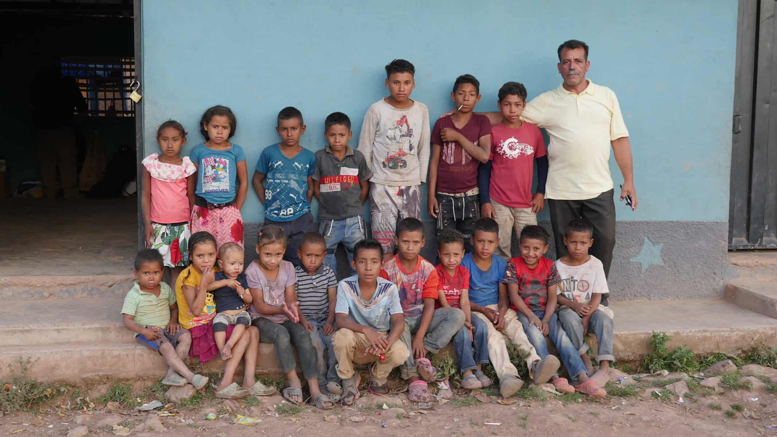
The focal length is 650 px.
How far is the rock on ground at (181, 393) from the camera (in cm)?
335.7
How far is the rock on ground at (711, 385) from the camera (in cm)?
368.6
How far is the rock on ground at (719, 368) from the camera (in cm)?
392.4
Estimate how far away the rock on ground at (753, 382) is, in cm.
367.0
